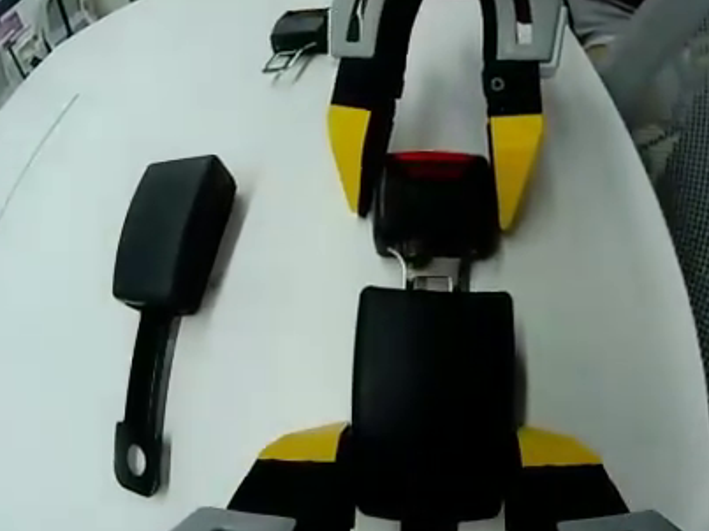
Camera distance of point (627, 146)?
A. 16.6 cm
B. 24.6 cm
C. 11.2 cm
A.

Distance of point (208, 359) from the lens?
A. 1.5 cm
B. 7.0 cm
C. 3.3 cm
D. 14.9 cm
D.

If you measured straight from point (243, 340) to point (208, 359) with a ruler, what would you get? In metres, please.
0.019 m

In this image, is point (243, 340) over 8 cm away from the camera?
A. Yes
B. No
A.

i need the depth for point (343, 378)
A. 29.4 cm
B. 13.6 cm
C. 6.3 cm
B.

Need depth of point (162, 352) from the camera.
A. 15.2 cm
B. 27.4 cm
A.

